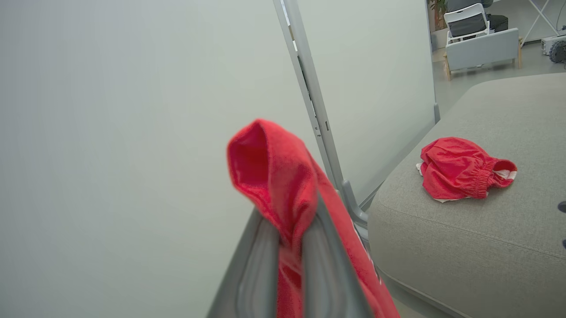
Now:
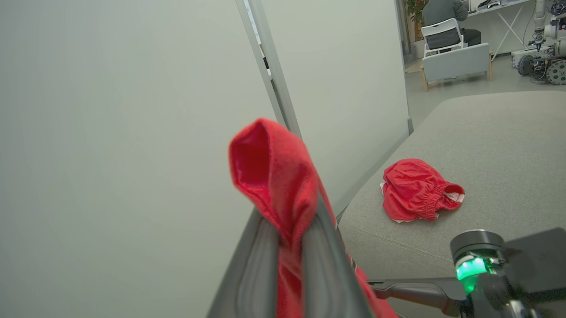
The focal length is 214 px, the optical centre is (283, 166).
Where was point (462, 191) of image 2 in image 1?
[514, 168]
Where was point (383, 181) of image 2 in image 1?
[420, 161]
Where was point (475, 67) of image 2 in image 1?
[503, 54]
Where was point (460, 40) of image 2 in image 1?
[486, 27]
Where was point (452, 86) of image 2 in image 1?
[476, 75]
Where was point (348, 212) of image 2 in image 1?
[381, 193]
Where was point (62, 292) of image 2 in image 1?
[87, 268]
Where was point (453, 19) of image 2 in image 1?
[479, 4]
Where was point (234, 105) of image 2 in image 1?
[261, 80]
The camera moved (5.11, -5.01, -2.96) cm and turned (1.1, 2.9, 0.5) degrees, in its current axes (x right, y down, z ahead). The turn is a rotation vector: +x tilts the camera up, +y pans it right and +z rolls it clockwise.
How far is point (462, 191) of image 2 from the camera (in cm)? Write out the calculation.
In image 1: (514, 168)
Lens distortion: too large to triangulate
Estimated depth ≈ 47.6 cm
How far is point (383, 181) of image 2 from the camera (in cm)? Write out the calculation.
In image 1: (420, 161)
Lens distortion: small
With the camera's turn undone = (420, 161) rotated by (-1.1, -2.9, -0.5) degrees = (405, 164)
Shift in x = 405 - 383 = 22 px
Pixels from centre = 405 - 283 = 122 px
Depth = (focal length * move right - pixels from centre * move ahead) / shift = (214 * 5.11 - 122 * (-2.96)) / 22 = (1093.54 - (-361.12)) / 22 = 1454.66 / 22 = 66.1 cm
